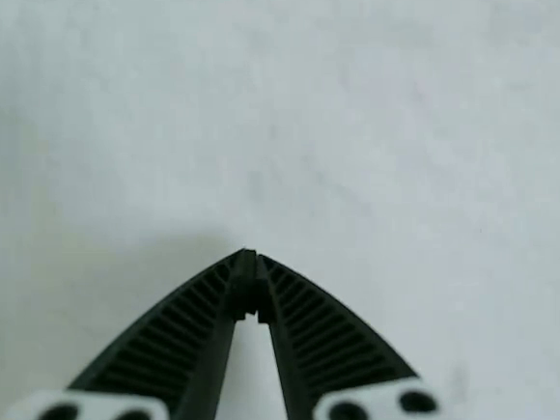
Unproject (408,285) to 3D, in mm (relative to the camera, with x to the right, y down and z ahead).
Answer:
(41, 24, 140)

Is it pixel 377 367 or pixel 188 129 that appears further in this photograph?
pixel 188 129

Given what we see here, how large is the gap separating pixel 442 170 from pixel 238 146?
0.068 metres

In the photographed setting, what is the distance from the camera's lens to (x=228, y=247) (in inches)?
5.74

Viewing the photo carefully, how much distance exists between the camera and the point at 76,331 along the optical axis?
0.146m

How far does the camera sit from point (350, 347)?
0.295 ft

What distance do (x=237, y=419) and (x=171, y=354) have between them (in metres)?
0.061

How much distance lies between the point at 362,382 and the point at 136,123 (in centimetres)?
11.5

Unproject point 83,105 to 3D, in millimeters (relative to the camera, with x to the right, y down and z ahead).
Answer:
(-70, -37, 155)

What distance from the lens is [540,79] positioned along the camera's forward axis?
0.474 ft

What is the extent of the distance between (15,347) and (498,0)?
0.201 meters

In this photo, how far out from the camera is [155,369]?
0.287ft

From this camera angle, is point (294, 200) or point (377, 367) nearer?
point (377, 367)

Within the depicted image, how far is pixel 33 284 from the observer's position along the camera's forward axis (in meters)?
0.149

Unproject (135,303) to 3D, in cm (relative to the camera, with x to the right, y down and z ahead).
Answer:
(-4.8, 3.1, 14.6)

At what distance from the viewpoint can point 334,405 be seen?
7.3 cm

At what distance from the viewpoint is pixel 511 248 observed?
0.139 m

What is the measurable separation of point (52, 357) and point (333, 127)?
0.396 feet

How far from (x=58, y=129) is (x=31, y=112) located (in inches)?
0.49

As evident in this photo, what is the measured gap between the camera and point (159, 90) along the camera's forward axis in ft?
0.503

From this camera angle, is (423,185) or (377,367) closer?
(377,367)
